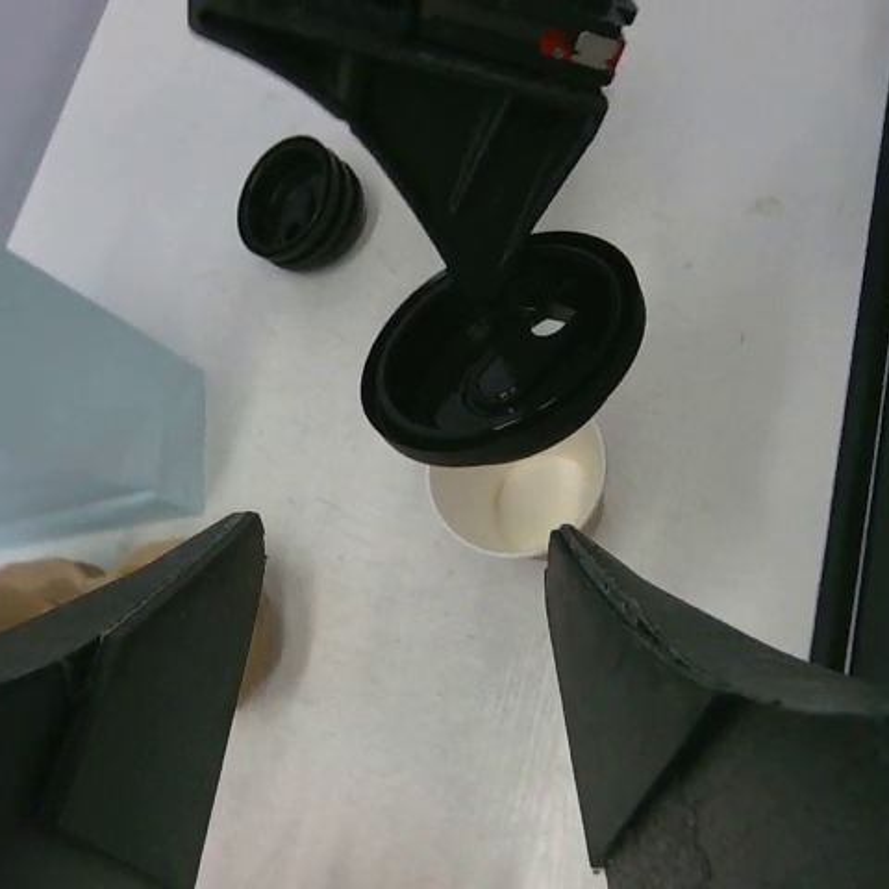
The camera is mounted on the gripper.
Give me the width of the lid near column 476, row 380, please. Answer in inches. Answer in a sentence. The lid near column 476, row 380 has a width of 3.5 inches.
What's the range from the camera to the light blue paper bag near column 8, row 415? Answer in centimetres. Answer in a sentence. Looking through the camera, the light blue paper bag near column 8, row 415 is about 36.9 centimetres away.
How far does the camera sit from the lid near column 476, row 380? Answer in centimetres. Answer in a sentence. The camera sees the lid near column 476, row 380 at a depth of 23.6 centimetres.
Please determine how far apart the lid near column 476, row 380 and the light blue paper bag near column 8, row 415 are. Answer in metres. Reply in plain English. Straight-line distance, the lid near column 476, row 380 to the light blue paper bag near column 8, row 415: 0.265 metres.
